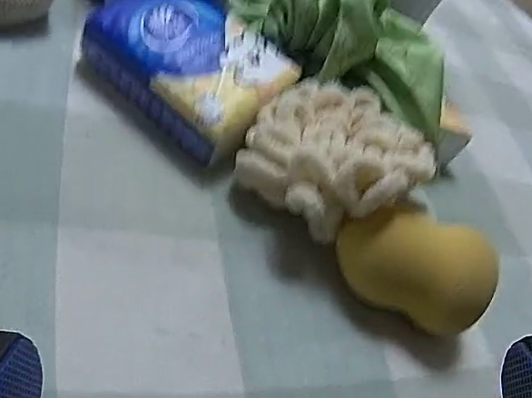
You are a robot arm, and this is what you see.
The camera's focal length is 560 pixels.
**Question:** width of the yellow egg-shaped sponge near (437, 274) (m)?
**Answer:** 0.032 metres

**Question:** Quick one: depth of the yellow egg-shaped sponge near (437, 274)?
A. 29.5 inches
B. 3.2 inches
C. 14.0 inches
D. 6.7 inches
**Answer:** D. 6.7 inches

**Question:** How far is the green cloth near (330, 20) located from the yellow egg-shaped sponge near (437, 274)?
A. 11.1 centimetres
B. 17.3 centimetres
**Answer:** A. 11.1 centimetres

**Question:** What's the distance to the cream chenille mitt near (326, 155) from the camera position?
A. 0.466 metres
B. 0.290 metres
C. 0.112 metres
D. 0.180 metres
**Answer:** D. 0.180 metres

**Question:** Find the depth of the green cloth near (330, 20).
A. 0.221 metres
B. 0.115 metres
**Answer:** A. 0.221 metres

